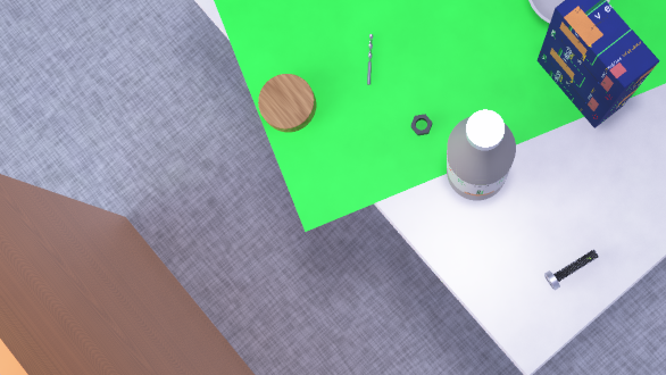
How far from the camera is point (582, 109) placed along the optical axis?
1039 millimetres

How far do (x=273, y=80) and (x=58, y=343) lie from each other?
35.6 centimetres

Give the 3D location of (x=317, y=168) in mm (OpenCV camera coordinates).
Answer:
(-16, -19, 1074)

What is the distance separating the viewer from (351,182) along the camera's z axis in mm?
1069

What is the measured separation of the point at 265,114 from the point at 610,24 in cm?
36.0

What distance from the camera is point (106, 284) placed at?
4.814 ft

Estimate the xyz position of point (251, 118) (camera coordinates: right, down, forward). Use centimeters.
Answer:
(-15.3, -12.9, 197.8)

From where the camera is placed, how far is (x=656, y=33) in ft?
3.464

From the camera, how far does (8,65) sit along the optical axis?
2.043 meters

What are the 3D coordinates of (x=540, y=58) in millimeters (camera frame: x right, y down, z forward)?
(207, -128, 1045)

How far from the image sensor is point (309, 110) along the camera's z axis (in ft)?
3.480

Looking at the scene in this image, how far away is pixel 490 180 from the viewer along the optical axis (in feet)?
3.001

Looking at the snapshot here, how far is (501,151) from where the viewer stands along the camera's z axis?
88.5cm

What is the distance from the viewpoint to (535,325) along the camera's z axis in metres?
1.032
